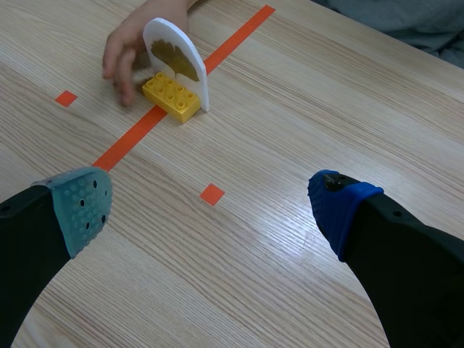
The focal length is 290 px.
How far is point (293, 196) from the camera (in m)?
0.31
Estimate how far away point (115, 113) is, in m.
0.34
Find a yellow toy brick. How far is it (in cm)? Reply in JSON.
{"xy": [181, 103], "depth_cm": 33.1}
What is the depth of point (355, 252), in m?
0.10
